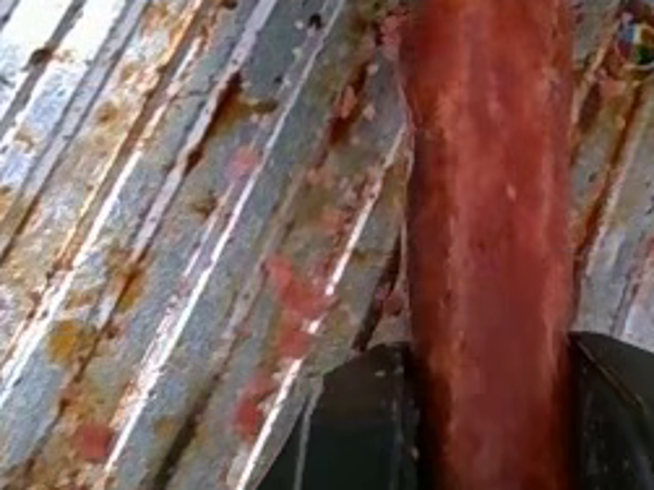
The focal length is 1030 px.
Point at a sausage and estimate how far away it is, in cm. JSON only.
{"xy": [485, 35], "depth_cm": 9.3}
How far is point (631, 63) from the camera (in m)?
0.171
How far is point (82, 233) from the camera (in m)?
0.150
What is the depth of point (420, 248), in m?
0.090
